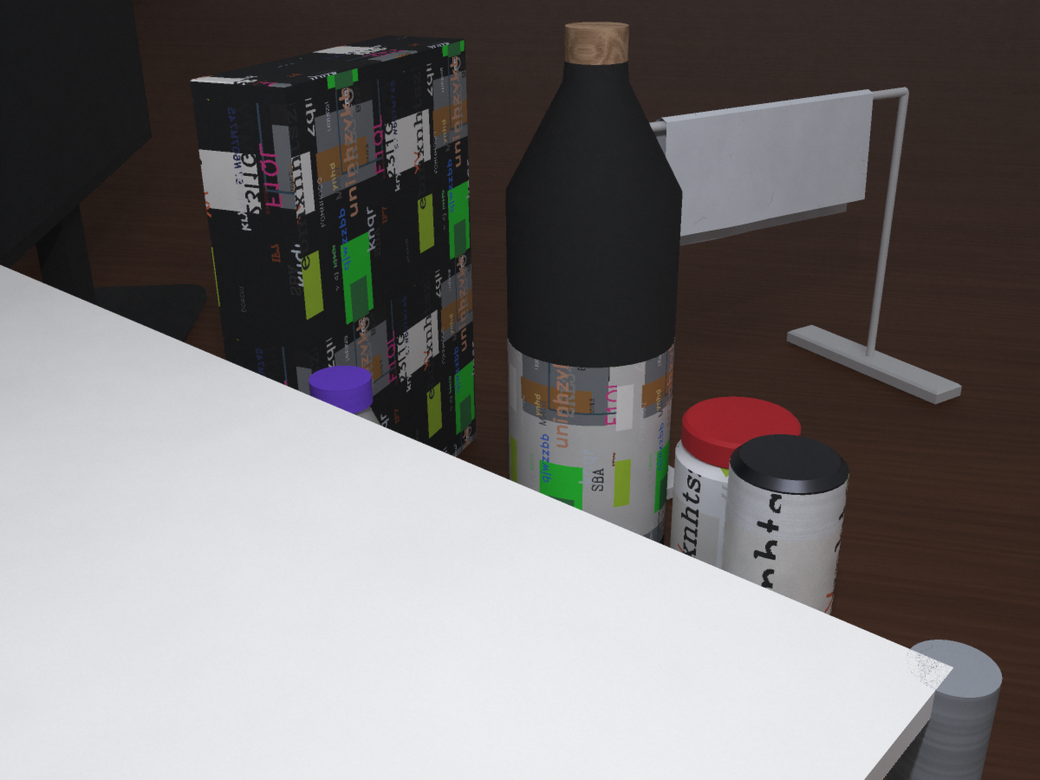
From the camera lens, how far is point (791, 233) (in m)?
1.293

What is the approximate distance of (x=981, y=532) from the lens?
2.261 ft

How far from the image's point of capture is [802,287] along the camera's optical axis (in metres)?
1.118

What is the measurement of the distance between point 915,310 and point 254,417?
0.865 m

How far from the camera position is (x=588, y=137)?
0.511 meters

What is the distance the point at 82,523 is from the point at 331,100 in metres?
0.352

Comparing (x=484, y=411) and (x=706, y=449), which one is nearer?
(x=706, y=449)

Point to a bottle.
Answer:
(594, 294)

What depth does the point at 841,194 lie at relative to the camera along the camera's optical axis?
82.1 cm

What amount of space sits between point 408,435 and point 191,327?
1.298 feet

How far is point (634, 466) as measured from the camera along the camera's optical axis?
0.569m

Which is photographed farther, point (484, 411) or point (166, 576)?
point (484, 411)

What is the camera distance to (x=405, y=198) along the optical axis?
65.8 cm

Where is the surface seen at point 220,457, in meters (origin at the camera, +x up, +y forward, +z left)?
(-0.018, 0.301, 0.082)

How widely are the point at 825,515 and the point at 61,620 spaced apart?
0.341 meters

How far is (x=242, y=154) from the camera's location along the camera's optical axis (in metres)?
0.557

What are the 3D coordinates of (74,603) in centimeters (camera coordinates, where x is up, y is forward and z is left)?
(-4.6, 23.9, 9.7)
